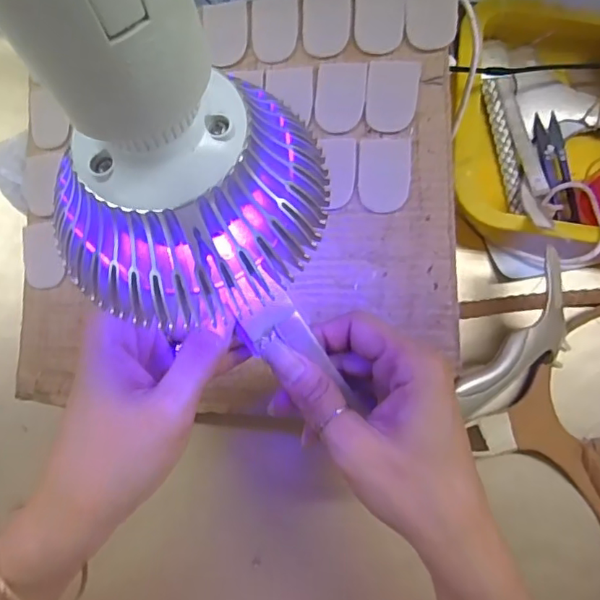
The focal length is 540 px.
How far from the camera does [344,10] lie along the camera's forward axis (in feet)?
1.139

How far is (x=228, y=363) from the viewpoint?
28.2 cm

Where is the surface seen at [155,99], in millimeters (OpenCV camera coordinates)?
(-30, -41, 104)

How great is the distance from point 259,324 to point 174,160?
14.3 centimetres

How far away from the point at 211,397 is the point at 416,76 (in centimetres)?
25.0

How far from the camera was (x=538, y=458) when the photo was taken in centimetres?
41.8

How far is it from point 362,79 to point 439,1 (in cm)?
6.8

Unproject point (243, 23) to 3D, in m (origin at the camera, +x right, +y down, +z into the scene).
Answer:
(-0.040, -0.198, 0.359)

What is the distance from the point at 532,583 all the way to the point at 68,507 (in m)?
0.334

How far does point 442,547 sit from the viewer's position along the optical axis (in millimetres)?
248

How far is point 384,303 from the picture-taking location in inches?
13.72

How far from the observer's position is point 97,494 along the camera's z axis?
0.222m

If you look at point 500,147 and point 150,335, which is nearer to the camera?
point 150,335

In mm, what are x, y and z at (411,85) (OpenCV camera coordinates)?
(72, -141, 341)

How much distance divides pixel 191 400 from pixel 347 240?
0.167 meters

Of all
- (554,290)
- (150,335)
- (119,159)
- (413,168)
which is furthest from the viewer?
(554,290)

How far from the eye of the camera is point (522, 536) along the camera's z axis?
41.7 centimetres

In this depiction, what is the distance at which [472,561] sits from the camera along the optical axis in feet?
0.823

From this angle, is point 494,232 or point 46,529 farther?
point 494,232

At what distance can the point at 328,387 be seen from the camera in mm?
265

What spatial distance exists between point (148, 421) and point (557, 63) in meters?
0.440

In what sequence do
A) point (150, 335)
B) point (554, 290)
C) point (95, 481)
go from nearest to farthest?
point (95, 481) → point (150, 335) → point (554, 290)

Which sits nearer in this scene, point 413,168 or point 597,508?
point 413,168
